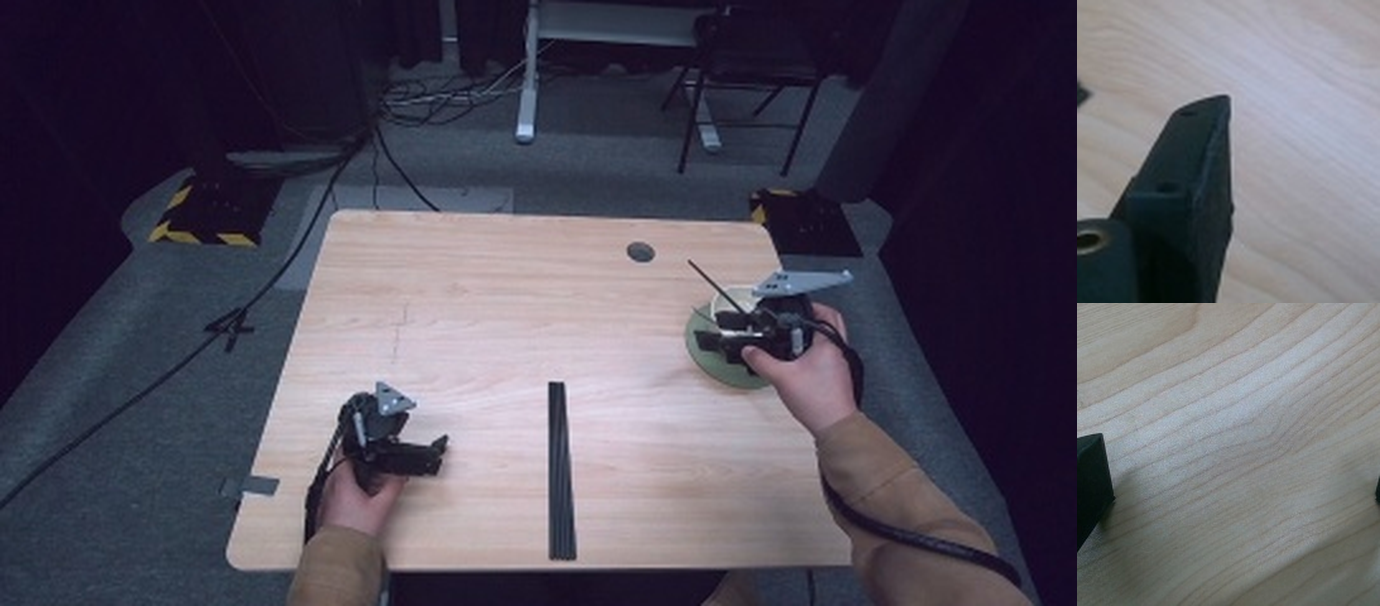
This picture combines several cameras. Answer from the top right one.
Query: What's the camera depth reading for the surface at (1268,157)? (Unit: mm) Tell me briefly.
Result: Close to 269 millimeters.
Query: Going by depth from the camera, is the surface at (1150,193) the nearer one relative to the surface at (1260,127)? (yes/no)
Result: Yes.
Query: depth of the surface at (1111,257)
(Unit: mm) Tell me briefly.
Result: 67 millimeters, roughly.
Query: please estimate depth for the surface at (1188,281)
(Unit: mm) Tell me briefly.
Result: Around 76 millimeters.
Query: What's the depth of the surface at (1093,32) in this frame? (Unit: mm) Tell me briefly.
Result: Estimated at 322 millimeters.
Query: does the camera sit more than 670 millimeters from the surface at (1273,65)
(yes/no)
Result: No.
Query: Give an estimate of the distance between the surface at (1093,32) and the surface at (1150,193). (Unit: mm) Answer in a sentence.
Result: That's roughly 268 millimeters.
